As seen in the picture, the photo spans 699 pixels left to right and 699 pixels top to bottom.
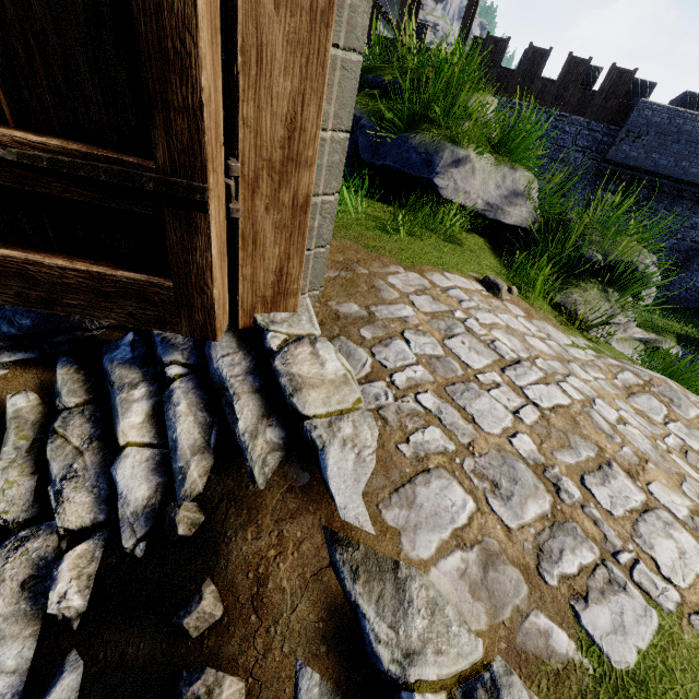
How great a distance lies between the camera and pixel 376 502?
163 centimetres

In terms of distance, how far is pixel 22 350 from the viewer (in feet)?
7.60

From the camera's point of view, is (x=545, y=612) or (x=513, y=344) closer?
(x=545, y=612)

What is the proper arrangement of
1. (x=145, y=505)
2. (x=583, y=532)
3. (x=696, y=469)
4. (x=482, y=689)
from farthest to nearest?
1. (x=696, y=469)
2. (x=145, y=505)
3. (x=583, y=532)
4. (x=482, y=689)

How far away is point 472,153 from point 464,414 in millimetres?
4016

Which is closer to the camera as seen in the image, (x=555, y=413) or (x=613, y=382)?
(x=555, y=413)

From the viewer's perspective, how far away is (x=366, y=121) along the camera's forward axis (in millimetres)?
5004

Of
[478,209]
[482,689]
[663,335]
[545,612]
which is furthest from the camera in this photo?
[663,335]

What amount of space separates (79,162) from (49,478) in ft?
5.73

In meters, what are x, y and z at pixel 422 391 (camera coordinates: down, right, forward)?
(0.26, 0.45, 2.18)

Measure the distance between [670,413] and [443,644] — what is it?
321 cm

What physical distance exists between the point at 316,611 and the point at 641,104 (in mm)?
24192

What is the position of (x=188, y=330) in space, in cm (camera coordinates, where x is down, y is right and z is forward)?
(-11, -93, 201)

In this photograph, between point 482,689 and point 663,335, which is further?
point 663,335

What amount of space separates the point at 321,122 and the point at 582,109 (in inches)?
889

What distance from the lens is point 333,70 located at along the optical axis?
5.79ft

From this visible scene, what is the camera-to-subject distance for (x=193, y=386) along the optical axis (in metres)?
2.19

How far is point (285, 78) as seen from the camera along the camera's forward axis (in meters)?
1.54

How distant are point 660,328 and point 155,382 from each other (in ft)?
58.0

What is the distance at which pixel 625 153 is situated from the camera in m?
17.7

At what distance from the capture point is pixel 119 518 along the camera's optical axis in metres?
1.75

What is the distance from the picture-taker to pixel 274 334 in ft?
7.32

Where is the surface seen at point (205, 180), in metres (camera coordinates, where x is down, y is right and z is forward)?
(-0.72, -0.61, 1.49)
